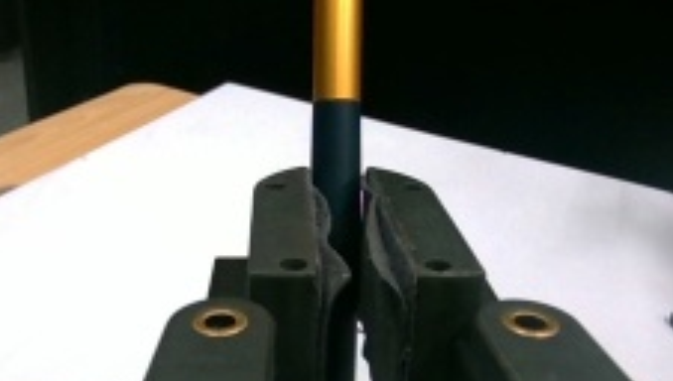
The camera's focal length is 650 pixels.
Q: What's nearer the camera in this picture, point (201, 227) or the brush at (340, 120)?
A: the brush at (340, 120)
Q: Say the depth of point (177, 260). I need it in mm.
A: 341 millimetres
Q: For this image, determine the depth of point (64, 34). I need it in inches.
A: 54.1 inches
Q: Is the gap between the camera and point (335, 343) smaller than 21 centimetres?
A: yes
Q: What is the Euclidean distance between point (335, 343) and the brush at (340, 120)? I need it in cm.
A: 3.4 centimetres
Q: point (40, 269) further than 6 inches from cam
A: yes
